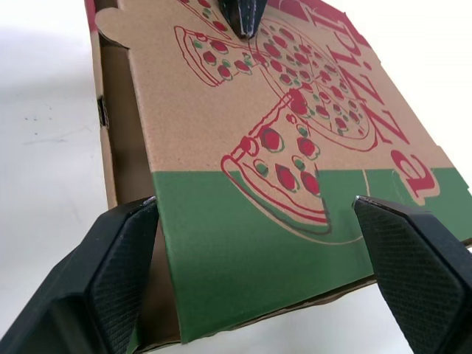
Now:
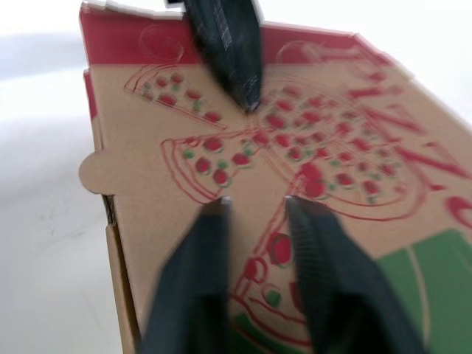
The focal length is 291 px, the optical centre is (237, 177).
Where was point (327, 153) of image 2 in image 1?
[310, 88]
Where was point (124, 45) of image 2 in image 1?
out of view
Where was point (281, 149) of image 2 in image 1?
[274, 71]
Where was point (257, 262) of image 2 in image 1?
[250, 141]
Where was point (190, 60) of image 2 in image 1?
out of view
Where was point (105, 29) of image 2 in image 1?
out of view
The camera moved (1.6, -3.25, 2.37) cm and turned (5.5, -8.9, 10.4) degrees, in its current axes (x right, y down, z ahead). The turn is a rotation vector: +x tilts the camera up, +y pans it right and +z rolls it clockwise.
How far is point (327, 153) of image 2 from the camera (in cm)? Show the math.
In image 1: (310, 88)
Lens distortion: small
Corrected for the turn = (310, 88) rotated by (-5.5, 8.9, -10.4) degrees = (342, 98)
Disparity in y = 98 - 153 = -55 px
Pixels from centre = 98 - 177 = -79 px
Depth = (focal length * move down - pixels from centre * move ahead) / disparity = (291 * (-3.25) - (-79) * 2.37) / (-55) = (-945.75 - (-187.23)) / (-55) = -758.52 / (-55) = 13.8 cm
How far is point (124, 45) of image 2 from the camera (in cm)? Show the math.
In image 1: out of view, so can't triangulate
Depth by eye ≈ 13.6 cm
